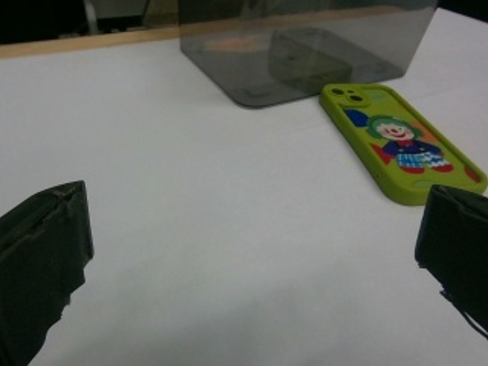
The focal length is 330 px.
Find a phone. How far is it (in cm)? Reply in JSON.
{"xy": [412, 159], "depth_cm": 24.7}
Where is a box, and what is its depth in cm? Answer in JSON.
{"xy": [273, 48], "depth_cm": 26.8}
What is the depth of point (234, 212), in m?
0.21
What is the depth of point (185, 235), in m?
0.20
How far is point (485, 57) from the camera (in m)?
0.45
